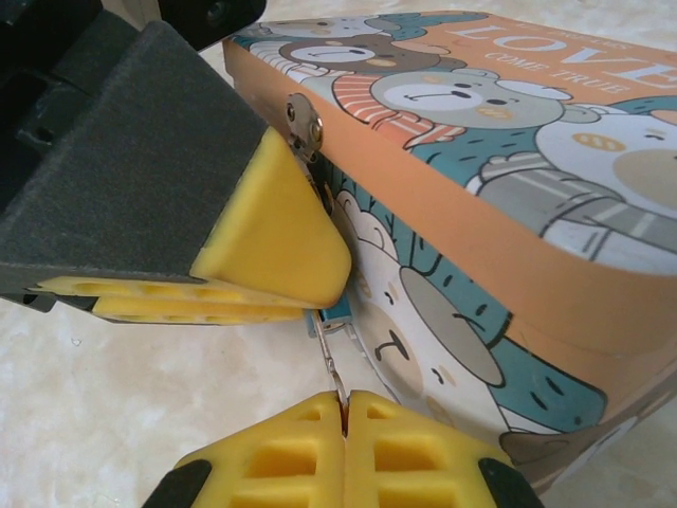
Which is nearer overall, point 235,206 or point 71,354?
point 235,206

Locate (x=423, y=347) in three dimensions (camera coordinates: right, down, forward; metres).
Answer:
(0.018, 0.019, 0.090)

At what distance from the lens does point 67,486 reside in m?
0.176

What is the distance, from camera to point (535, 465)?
7.8 cm

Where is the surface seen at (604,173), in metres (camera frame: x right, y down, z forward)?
(0.040, -0.013, 0.062)

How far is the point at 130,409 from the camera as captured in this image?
0.626 feet

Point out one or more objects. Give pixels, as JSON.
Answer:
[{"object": "key", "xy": [330, 361]}]

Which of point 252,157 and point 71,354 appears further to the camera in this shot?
point 71,354

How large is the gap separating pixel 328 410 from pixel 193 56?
7.5 cm

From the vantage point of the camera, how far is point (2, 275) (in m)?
0.075

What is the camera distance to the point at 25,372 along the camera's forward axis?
21.6 centimetres

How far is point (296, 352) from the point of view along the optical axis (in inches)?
7.50

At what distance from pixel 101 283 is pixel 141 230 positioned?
1.8cm

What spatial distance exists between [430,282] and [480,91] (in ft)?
0.153

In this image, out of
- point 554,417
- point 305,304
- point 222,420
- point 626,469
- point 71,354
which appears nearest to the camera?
point 554,417

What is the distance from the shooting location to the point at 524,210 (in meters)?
0.055

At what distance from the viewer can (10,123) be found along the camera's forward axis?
7.7 cm

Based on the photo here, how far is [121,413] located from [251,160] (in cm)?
16.4
